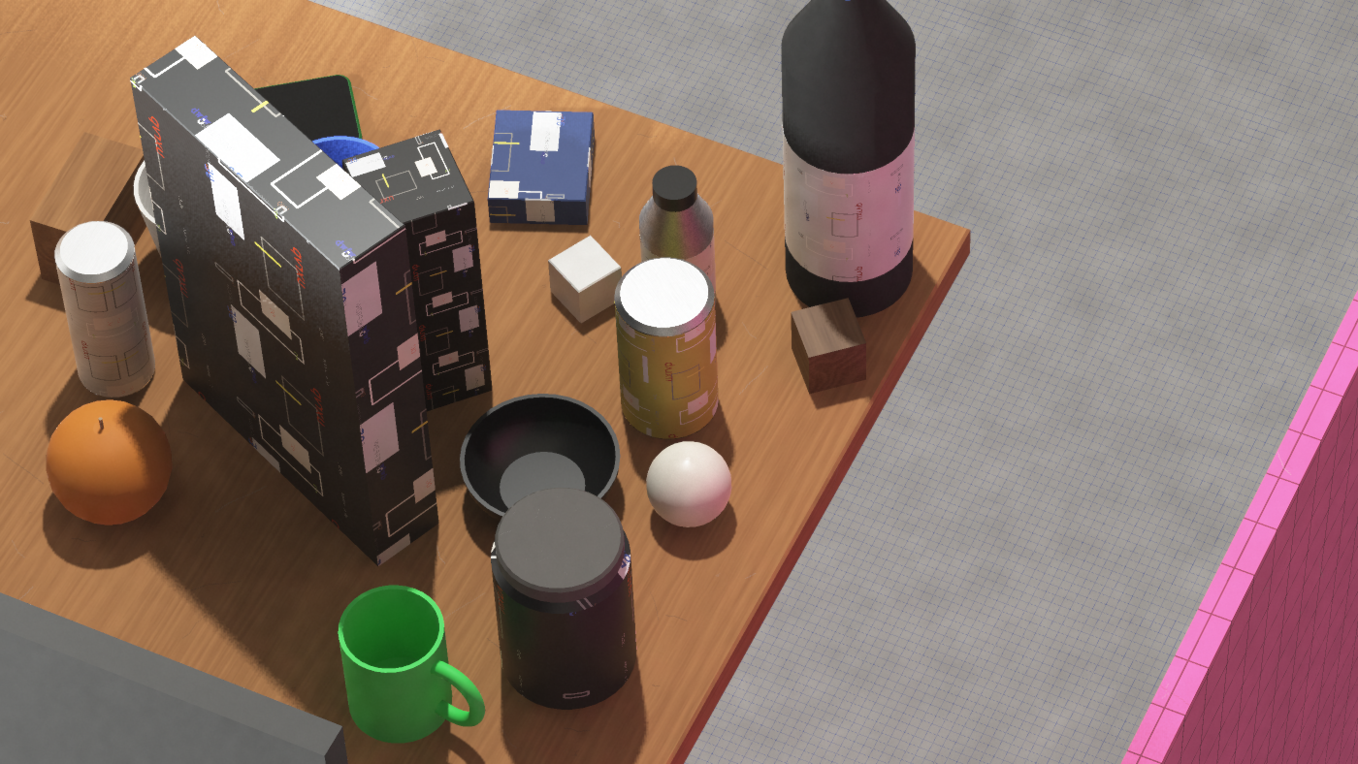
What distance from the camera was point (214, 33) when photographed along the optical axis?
12.039ft

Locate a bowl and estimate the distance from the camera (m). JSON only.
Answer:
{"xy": [537, 451], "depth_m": 3.429}

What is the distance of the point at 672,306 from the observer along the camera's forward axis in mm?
3351

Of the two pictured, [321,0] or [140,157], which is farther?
[321,0]

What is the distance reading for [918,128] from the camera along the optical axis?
4755mm

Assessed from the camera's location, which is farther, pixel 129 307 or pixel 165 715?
pixel 129 307

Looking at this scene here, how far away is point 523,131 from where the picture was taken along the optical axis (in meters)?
3.569

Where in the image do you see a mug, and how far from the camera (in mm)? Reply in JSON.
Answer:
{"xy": [401, 666], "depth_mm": 3327}

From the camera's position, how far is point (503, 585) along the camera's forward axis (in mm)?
3226

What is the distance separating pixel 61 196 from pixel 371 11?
139.0cm

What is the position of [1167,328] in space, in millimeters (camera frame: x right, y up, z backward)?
(441, 49, -4604)

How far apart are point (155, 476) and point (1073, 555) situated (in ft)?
4.236

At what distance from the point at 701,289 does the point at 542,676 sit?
283 millimetres

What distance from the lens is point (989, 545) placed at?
14.648 ft

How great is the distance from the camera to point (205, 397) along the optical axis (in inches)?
136.35

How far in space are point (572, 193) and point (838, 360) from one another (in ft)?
0.774

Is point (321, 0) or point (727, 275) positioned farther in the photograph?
point (321, 0)

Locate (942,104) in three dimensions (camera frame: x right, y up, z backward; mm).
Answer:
(246, 260, -4772)

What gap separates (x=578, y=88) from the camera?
188.83 inches
